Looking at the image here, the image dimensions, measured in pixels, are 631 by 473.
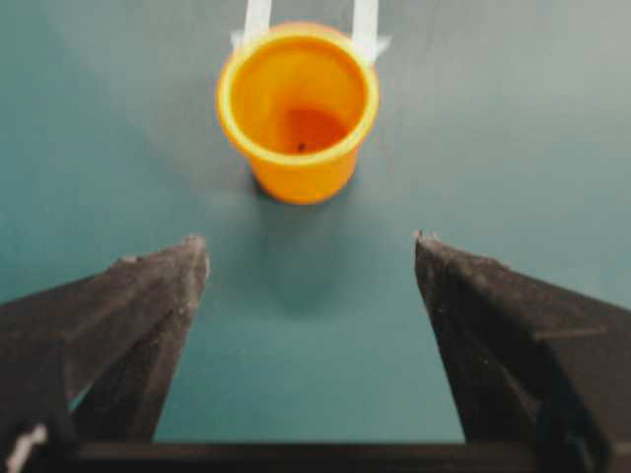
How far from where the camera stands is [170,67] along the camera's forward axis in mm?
304

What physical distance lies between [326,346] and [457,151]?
107 millimetres

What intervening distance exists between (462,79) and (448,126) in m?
0.028

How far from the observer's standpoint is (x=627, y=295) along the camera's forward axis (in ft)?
0.827

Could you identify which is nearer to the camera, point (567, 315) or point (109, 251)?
point (567, 315)

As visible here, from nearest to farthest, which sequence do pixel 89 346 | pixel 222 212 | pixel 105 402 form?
1. pixel 89 346
2. pixel 105 402
3. pixel 222 212

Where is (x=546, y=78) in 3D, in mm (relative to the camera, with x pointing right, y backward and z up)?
(115, -297, 73)

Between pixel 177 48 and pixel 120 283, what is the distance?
0.226m

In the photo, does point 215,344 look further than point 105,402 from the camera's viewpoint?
Yes

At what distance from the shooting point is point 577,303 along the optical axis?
9.6cm

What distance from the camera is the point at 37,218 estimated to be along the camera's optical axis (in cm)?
27.2

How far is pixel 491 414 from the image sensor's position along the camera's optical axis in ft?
0.375

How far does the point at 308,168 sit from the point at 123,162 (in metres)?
0.109

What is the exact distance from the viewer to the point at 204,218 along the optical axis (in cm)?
27.0

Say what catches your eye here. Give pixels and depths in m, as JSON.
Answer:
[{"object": "cup", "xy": [298, 108], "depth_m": 0.266}]

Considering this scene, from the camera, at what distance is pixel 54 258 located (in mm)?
264

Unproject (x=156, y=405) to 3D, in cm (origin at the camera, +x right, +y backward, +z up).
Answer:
(-3.1, -12.9, -3.6)

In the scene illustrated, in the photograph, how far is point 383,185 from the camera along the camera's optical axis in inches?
10.83
